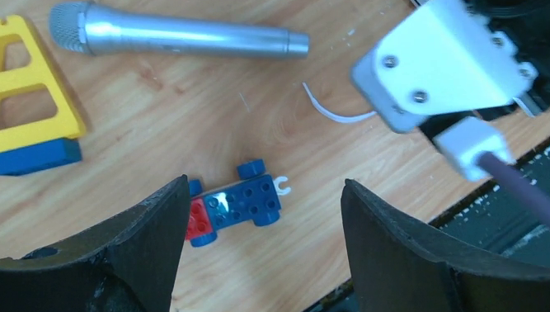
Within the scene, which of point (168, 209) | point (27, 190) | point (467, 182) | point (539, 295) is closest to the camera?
point (539, 295)

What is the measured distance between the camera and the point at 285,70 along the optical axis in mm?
361

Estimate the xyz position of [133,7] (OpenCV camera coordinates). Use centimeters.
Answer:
(-14.0, -14.7, 34.5)

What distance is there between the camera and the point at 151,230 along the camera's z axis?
0.098 meters

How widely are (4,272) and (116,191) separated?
335mm

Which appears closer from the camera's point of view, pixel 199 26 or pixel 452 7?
pixel 452 7

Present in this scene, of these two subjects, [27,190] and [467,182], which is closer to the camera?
[27,190]

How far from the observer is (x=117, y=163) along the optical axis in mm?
351

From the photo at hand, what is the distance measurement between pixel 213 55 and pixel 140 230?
0.898ft

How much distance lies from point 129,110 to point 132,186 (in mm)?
76

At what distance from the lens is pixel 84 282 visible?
6.2cm

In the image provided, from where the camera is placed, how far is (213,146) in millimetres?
358

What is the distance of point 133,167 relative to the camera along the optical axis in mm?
352

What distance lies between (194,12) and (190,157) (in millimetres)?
145

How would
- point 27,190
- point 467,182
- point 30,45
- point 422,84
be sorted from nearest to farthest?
point 422,84 < point 30,45 < point 27,190 < point 467,182

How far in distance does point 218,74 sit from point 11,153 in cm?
20.0

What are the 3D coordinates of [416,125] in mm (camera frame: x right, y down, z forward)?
(64, -14, 162)

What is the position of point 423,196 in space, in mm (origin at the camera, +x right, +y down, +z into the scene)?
(156, 42, 379)

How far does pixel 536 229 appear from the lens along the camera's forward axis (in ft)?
1.271

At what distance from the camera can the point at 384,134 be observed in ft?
1.224

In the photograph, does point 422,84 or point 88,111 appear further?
point 88,111

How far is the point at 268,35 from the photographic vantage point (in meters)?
0.329
